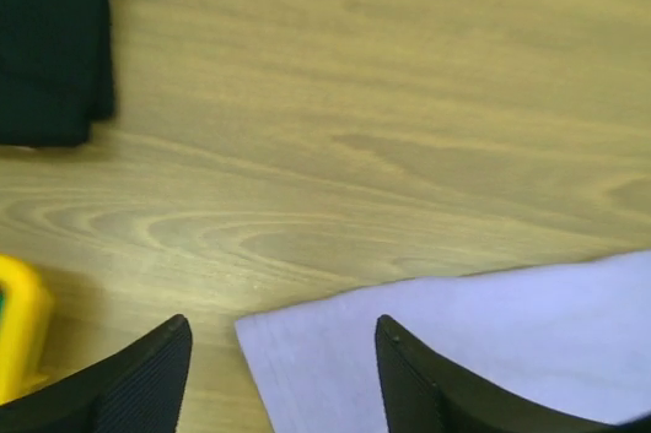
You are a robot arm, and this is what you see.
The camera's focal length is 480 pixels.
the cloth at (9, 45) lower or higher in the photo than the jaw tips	Higher.
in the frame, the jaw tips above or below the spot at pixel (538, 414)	Above.
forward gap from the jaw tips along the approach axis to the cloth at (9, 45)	176 millimetres.
